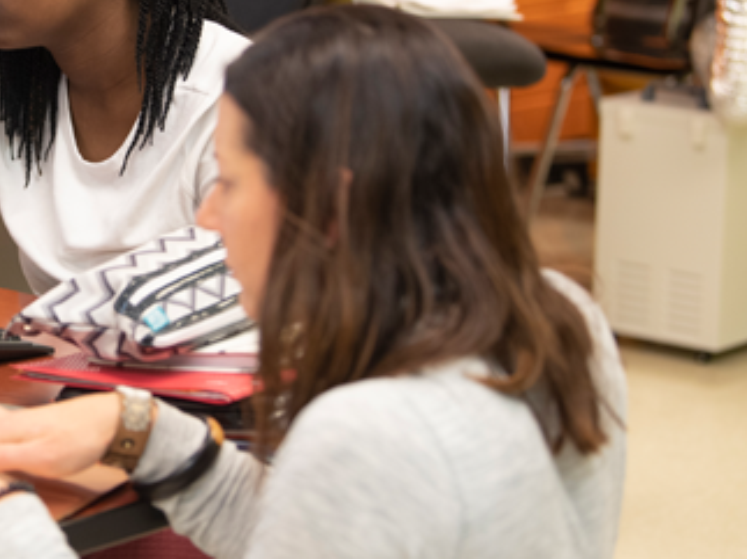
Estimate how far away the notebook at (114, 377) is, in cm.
272.0
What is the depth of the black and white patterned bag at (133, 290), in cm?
274.6
